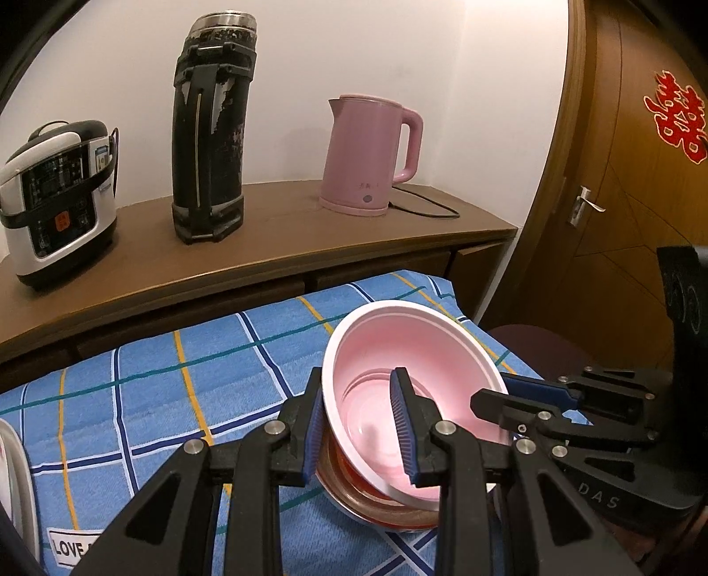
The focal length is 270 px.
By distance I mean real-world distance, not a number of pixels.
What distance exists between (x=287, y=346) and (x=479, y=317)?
864mm

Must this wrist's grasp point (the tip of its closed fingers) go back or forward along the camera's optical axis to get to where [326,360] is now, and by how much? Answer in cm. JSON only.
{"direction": "back", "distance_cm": 2.0}

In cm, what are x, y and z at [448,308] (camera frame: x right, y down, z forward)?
(13.0, 0.8, 36.5)

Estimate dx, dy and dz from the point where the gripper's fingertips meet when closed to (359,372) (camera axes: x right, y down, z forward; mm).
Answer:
(3, 8, 32)

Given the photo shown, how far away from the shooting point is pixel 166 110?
0.353 metres

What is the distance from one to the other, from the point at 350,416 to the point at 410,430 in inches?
3.01

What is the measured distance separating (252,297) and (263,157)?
0.443 metres

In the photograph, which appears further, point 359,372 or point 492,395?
point 359,372

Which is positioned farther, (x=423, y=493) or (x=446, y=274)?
(x=446, y=274)

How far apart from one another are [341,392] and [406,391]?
57mm

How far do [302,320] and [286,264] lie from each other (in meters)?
0.076

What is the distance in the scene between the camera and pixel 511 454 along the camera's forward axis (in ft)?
0.206

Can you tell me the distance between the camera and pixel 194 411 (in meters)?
0.181

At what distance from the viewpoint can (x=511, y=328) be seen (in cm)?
60.4

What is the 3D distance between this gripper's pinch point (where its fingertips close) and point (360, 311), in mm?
32

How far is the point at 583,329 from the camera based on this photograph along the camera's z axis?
0.739 m

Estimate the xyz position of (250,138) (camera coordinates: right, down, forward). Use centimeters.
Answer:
(-25.0, -38.6, 51.8)

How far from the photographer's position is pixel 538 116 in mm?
522

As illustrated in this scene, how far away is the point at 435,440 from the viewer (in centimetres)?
7.2

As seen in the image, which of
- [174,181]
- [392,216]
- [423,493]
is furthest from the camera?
[392,216]

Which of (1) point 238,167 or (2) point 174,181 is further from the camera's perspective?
(1) point 238,167

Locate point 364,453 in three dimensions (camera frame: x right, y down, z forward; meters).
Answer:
(0.005, 0.084, 0.135)

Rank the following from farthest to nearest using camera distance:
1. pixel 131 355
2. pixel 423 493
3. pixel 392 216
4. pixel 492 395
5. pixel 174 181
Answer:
pixel 392 216 → pixel 174 181 → pixel 131 355 → pixel 492 395 → pixel 423 493

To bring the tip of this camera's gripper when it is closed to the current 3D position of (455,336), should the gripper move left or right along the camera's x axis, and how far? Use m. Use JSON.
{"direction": "right", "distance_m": 0.062}

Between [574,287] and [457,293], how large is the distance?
535 millimetres

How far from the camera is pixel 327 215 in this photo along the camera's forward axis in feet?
1.512

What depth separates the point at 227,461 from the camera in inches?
2.54
